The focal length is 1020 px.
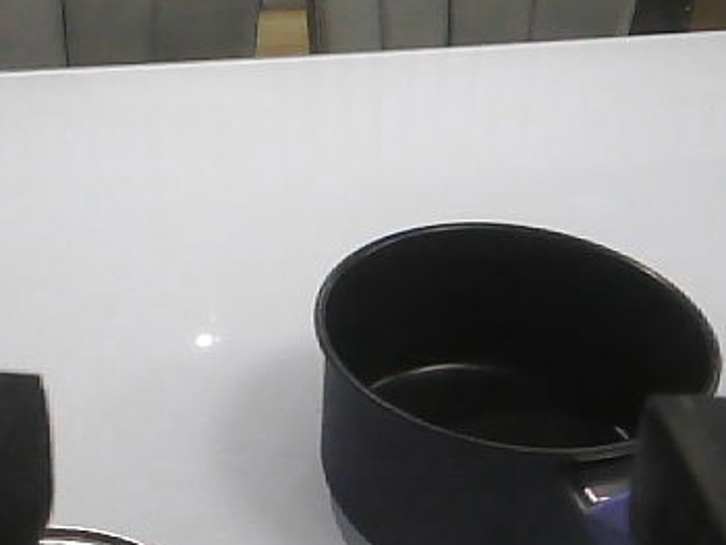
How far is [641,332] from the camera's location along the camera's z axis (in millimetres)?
469

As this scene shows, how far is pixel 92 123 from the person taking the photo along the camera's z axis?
80.2cm

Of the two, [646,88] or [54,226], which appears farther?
[646,88]

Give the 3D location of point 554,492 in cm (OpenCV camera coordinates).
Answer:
(7.0, 8.0, 37.9)

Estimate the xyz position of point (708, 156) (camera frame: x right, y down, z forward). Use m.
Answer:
(0.275, -0.093, 0.816)

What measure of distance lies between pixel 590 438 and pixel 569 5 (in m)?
0.91

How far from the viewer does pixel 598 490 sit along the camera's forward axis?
371 mm

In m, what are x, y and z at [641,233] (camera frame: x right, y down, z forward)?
(0.190, -0.027, 0.700)

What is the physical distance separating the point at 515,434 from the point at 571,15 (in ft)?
2.98

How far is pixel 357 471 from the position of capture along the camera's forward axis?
0.43 metres

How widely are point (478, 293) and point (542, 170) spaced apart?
0.915ft

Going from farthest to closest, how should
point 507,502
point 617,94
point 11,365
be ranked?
point 617,94 > point 11,365 > point 507,502

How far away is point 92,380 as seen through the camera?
1.735 feet

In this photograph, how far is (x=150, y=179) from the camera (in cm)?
72.3

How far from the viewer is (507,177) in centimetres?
76.3

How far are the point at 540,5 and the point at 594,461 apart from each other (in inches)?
40.69

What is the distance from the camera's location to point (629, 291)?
1.542 feet

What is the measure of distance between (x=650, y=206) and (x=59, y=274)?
409 millimetres

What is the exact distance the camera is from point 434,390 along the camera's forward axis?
0.53m

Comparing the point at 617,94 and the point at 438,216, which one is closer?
the point at 438,216

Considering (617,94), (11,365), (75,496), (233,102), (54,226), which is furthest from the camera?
(617,94)

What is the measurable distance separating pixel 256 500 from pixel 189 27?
812 millimetres

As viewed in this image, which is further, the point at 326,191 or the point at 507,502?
the point at 326,191
